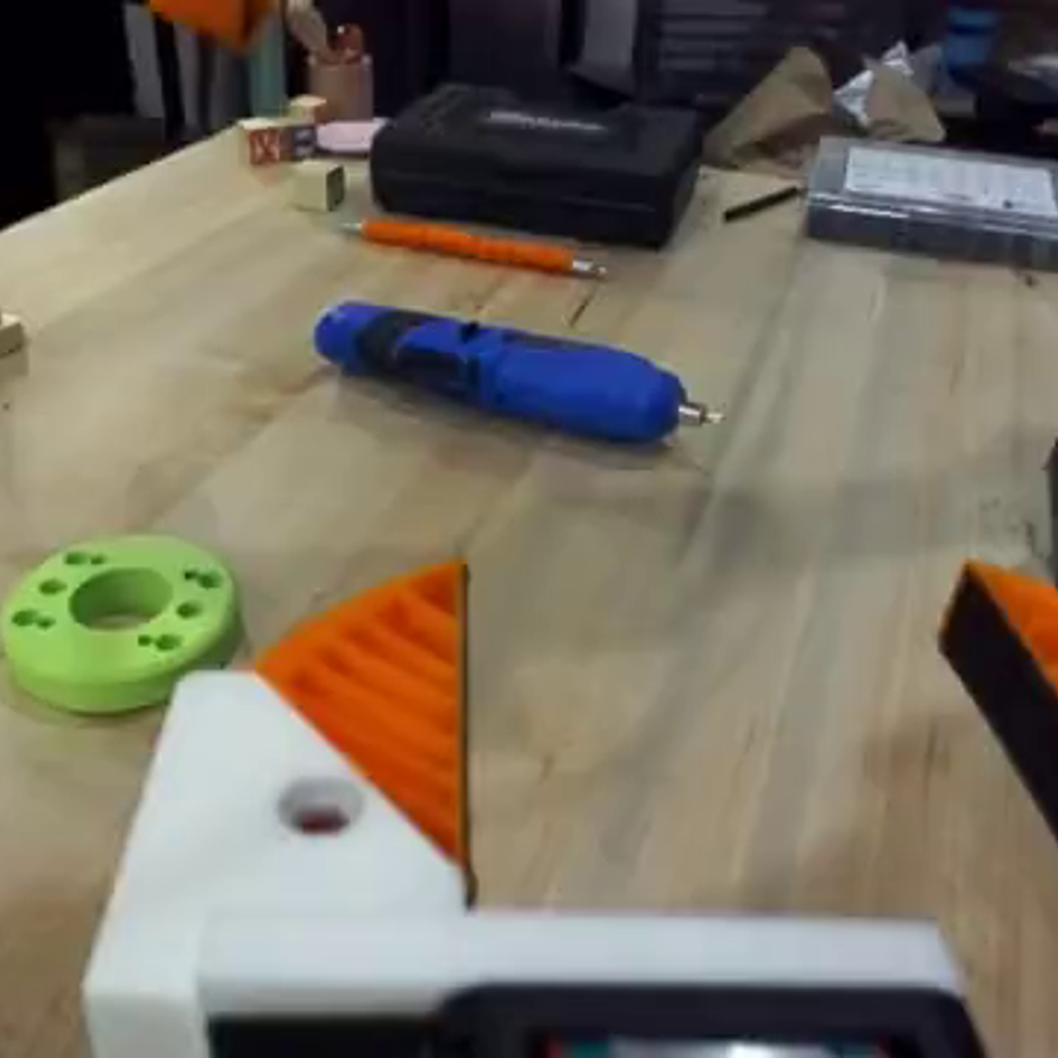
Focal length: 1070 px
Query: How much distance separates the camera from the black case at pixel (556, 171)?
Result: 76.3 centimeters
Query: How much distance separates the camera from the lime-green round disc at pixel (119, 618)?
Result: 43.2 centimeters
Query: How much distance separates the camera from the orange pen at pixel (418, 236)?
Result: 75.8 centimeters
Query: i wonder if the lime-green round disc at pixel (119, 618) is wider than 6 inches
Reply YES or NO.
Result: NO
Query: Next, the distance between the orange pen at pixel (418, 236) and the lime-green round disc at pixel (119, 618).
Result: 42.4 centimeters
